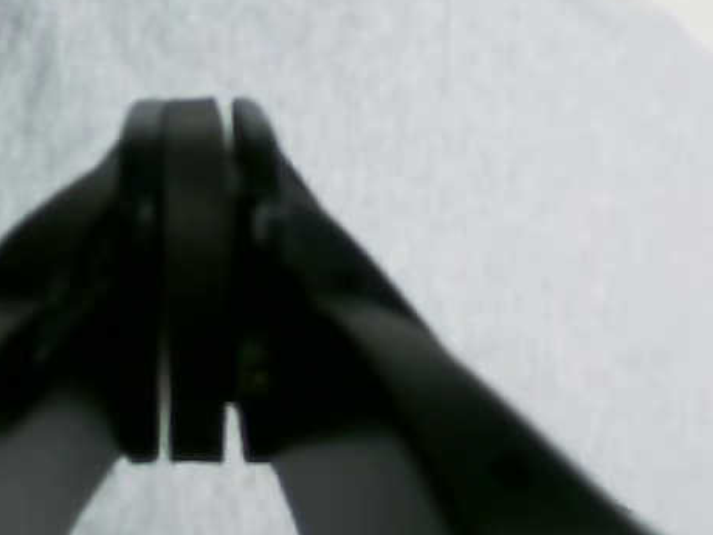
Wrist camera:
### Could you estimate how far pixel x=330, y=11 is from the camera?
11.2 inches.

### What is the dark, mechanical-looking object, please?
A robot gripper

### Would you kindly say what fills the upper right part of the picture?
It is a pale grey, fabric-like surface.

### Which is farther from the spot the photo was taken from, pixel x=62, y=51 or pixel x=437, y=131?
Pixel x=437, y=131.

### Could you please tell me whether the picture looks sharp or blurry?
Quite blurry

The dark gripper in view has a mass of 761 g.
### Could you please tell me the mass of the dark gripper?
The dark gripper has a mass of 761 g.

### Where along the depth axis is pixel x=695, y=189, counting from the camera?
15.4 inches.

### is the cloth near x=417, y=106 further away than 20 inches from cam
Nope.

